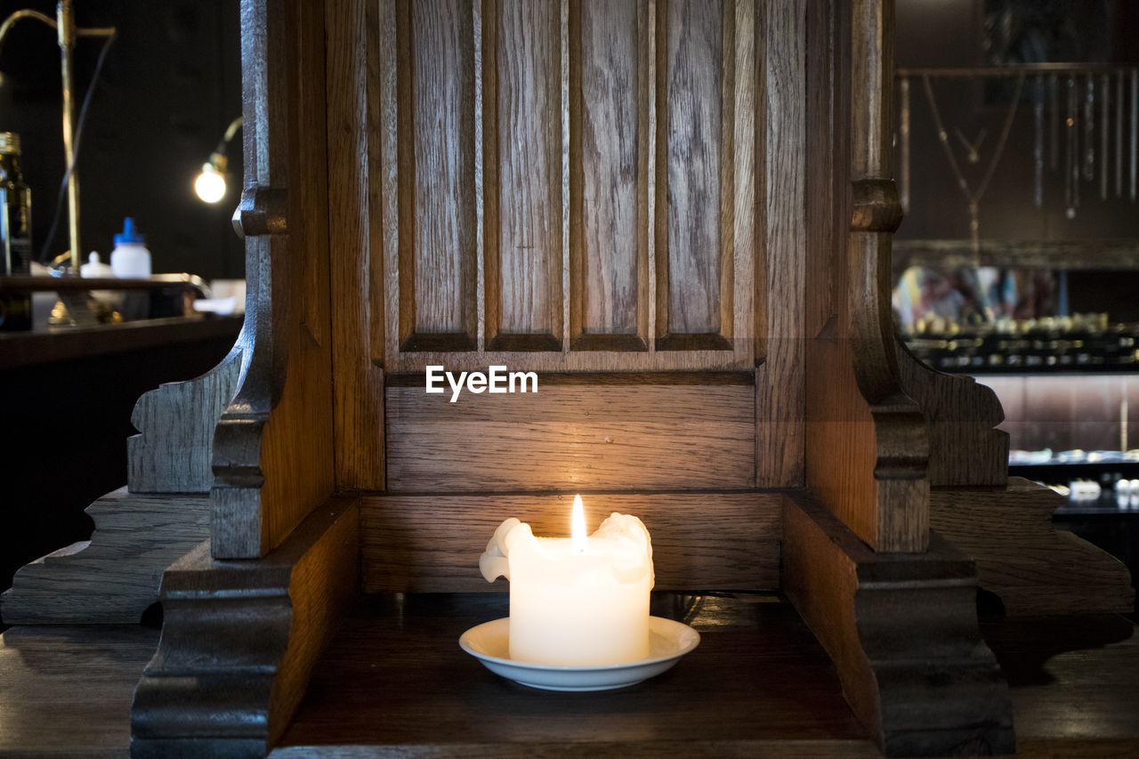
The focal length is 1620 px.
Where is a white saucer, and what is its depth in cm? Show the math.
Pixel: (580, 676)
Opposite edges: (468, 653), (698, 644)
Apparent size = √((698 − 468)² + (653 − 644)²) = 230 px
Actual size ≈ 13.8 cm
Distance = focal length × actual size ÷ apparent size = 1620 × 13.8 ÷ 230 = 97.2 cm
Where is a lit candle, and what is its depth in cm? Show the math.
Pixel: (577, 589)
Opposite edges: (479, 560), (647, 612)
Apparent size = √((647 − 479)² + (612 − 560)²) = 176 px
Actual size ≈ 10.7 cm
Distance = focal length × actual size ÷ apparent size = 1620 × 10.7 ÷ 176 = 98.5 cm
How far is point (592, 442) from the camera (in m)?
1.181
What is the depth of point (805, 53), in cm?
115.9
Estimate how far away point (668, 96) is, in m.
1.174
